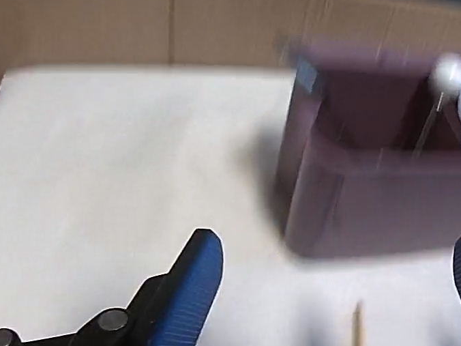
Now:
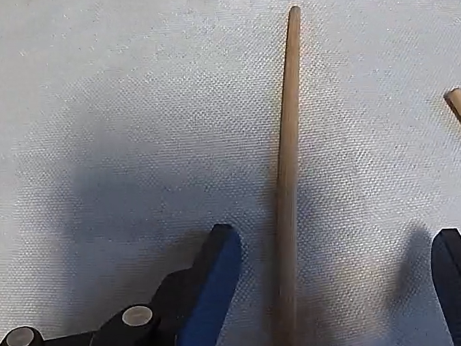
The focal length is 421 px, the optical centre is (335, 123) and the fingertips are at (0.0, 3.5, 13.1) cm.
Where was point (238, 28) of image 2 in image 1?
[323, 312]
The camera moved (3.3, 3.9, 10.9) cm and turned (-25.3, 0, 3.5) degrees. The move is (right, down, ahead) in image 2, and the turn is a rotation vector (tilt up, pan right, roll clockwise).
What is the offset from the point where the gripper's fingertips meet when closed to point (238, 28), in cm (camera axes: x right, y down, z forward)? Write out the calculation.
Same point in image 1: (323, 312)
Lens distortion: significant, but it mostly cancels in the depth
Without the rotation = (323, 312) rotated by (25.3, 0, -3.5) degrees = (329, 115)
Parallax in x = 329 - 238 = 91 px
Pixels from centre = 329 - 335 = -6 px
Depth = (focal length × move right - pixels from centre × move ahead) / parallax = (421 × 3.3 - (-6) × 10.9) / 91 = (1389.3 - (-65.4)) / 91 = 1454.7 / 91 = 16.0 cm
Right of the camera ≈ -3.8 cm
Down from the camera ≈ -3.8 cm
From the fingertips = (right, down, depth) - fingertips = (-3.8, -3.8, 16.0) - (0.0, 3.5, 13.1) = (-3.8, -7.3, 2.9) cm
Between the fingers? no
